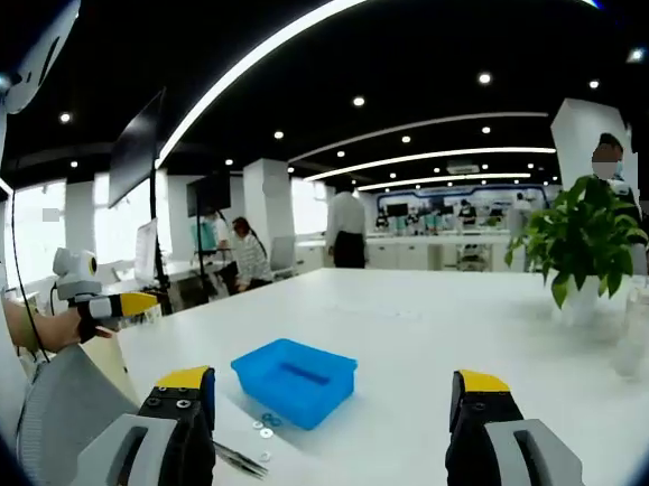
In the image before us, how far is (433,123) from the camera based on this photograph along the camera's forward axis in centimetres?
318.5

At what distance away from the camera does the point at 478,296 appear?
629mm

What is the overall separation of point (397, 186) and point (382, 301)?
5.184 meters

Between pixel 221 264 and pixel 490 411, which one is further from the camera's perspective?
pixel 221 264

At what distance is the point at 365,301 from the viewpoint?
0.735 m

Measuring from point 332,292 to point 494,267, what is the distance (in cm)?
222.6

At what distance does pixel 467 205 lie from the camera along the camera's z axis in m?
4.359

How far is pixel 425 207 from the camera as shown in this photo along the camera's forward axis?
5.038 metres

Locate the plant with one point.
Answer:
[585,241]

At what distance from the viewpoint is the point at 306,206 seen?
18.468ft

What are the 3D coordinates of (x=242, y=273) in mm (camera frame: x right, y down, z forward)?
(-861, 316, 2365)

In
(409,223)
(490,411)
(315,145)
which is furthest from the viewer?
(409,223)

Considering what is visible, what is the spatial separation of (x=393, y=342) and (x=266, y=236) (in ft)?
13.025

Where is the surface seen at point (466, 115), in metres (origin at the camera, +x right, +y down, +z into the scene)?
(2.174, -2.027, 2.792)

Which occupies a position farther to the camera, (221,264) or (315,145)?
(315,145)

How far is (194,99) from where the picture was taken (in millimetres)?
2149

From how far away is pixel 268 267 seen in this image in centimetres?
243.1

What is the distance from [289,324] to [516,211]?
11.172 feet
